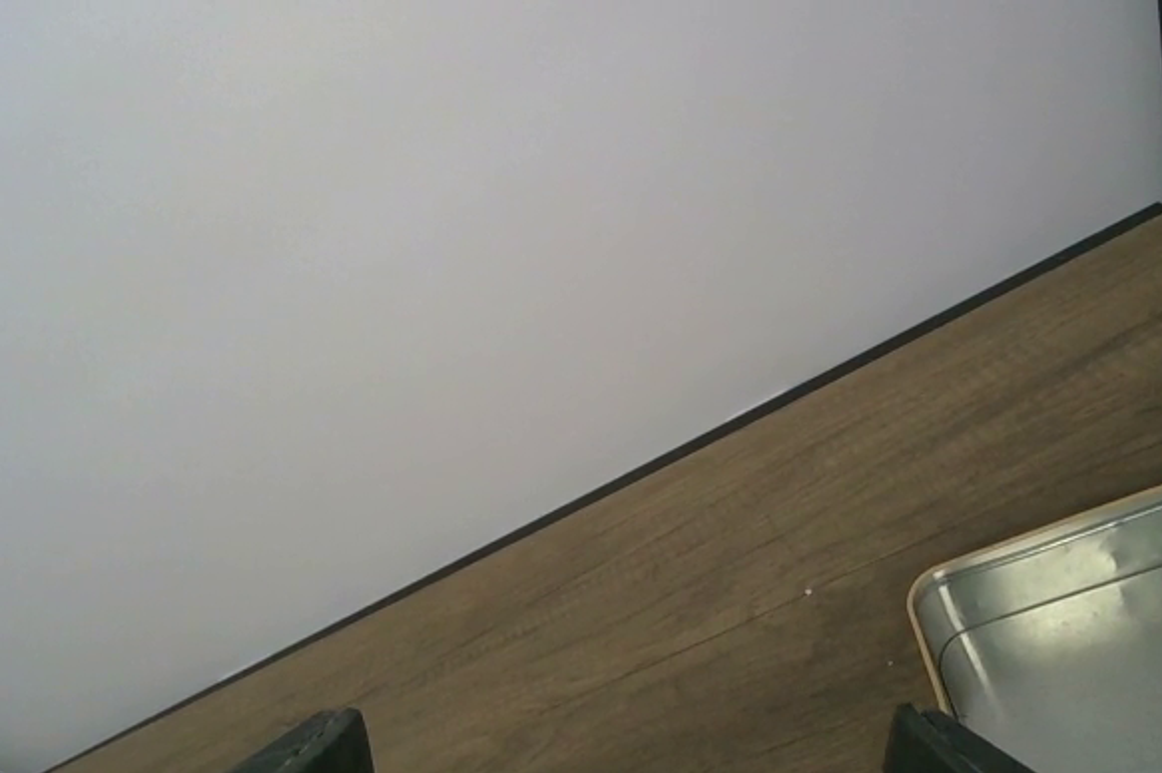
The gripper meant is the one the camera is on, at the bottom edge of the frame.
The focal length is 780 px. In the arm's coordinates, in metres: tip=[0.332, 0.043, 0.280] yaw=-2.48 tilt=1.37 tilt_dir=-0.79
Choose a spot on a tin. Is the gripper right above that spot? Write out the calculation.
Tin: pixel (1125, 668)
Spot straight below the gripper: below the image
Offset right in the image ≈ 0.093 m
Offset up in the image ≈ 0.155 m
Image right, in the arm's axes = (cos(yaw), sin(yaw)) = (cos(-2.48), sin(-2.48)) = (-0.789, -0.614)
Image up, in the arm's axes = (-sin(yaw), cos(yaw)) = (0.614, -0.789)
Move = offset right * image right + offset up * image up = 0.093 * (-0.789, -0.614) + 0.155 * (0.614, -0.789) = (0.022, -0.179) m
New position = tip + move = (0.332, 0.043) + (0.022, -0.179) = (0.354, -0.136) m
Length of the move = sqrt(0.022^2 + (-0.179)^2) = 0.180 m
Lined up (within 0.02 m)? 0.180 >= 0.02, so no
